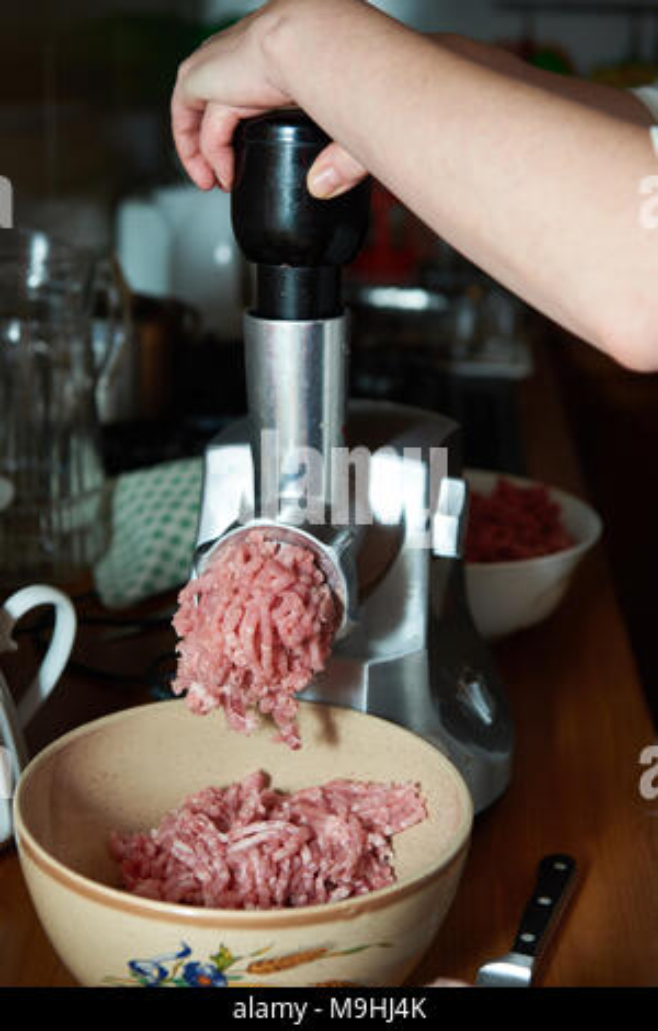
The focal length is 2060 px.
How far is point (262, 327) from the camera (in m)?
0.93
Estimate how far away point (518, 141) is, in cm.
84.3
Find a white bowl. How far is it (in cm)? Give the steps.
Position in the image: (527, 578)
Endpoints: (488, 639), (569, 494)
Apparent size = √((569 − 488)² + (639 − 494)²) = 166 px
Actual size ≈ 9.9 cm
Depth = focal length × actual size ÷ apparent size = 2060 × 9.9 ÷ 166 = 122.9 cm
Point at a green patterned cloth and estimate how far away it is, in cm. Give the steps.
Position in the image: (150, 531)
Endpoints: (119, 606), (185, 459)
Apparent size = √((185 − 119)² + (606 − 459)²) = 161 px
Actual size ≈ 10.2 cm
Depth = focal length × actual size ÷ apparent size = 2060 × 10.2 ÷ 161 = 130.5 cm
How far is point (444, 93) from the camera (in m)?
0.86
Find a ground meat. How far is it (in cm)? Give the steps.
Position in the image: (270, 845)
Endpoints: (119, 865), (426, 814)
Apparent size = √((426 − 119)² + (865 − 814)²) = 311 px
Actual size ≈ 14.1 cm
Depth = focal length × actual size ÷ apparent size = 2060 × 14.1 ÷ 311 = 93.4 cm
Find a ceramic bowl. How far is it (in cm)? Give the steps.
Position in the image: (216, 937)
Endpoints: (18, 841), (461, 863)
Apparent size = √((461 − 18)² + (863 − 841)²) = 444 px
Actual size ≈ 19.2 cm
Depth = focal length × actual size ÷ apparent size = 2060 × 19.2 ÷ 444 = 89.1 cm
